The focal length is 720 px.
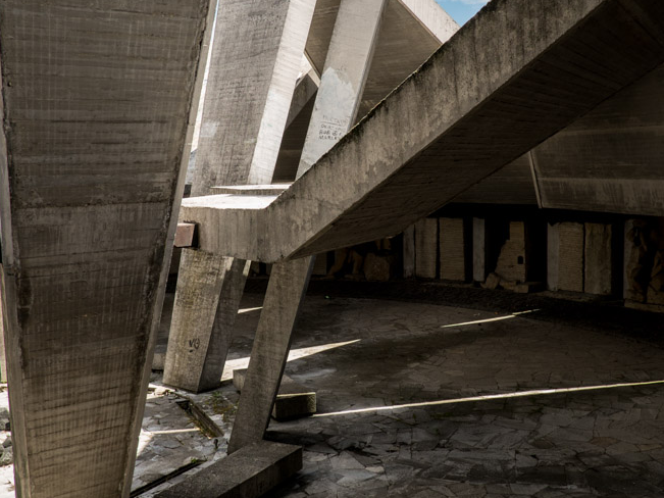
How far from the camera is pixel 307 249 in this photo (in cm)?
700

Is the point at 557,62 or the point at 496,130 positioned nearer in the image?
the point at 557,62

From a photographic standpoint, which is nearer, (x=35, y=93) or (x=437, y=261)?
(x=35, y=93)

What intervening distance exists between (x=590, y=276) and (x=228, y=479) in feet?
37.6

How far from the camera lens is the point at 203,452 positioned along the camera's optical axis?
8796 mm

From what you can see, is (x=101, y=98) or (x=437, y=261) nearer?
(x=101, y=98)

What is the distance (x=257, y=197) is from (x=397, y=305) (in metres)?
8.43

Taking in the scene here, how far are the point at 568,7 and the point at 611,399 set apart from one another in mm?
6932

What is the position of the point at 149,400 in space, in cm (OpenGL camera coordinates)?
(-271, -225, -1074)

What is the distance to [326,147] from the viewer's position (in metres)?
9.21

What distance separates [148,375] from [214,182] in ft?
16.3

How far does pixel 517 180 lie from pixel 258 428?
29.9 feet

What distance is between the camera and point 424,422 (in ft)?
30.3

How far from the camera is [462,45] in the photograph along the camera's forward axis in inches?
204

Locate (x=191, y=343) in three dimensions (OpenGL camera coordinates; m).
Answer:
(-2.19, -1.48, -11.27)

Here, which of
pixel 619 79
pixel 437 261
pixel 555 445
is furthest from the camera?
pixel 437 261

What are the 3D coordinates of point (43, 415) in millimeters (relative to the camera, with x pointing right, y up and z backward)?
(-2284, -1323, -5754)

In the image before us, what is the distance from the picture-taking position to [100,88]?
4714mm

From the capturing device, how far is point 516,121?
5.65 metres

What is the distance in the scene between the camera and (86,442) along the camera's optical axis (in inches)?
242

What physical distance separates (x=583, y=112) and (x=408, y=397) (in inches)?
217

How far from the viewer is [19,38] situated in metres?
4.37

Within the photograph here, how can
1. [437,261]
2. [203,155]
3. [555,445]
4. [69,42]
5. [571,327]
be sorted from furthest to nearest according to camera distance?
[437,261]
[571,327]
[203,155]
[555,445]
[69,42]
